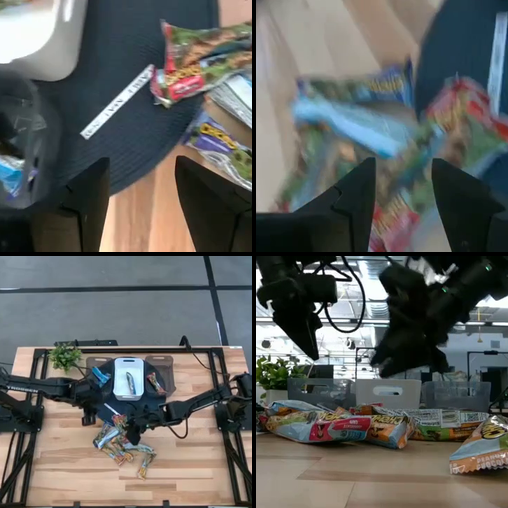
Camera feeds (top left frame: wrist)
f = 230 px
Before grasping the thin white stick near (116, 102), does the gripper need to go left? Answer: yes
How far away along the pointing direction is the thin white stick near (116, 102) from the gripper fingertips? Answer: 0.122 m
